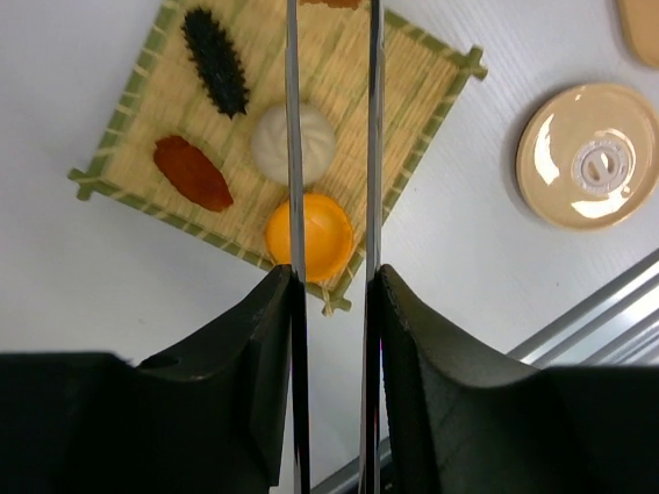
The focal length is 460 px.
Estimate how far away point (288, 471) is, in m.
0.416
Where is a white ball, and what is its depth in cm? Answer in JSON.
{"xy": [269, 144], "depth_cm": 30.9}
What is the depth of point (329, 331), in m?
0.383
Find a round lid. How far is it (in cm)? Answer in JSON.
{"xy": [592, 150], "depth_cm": 35.1}
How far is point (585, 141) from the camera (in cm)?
34.9
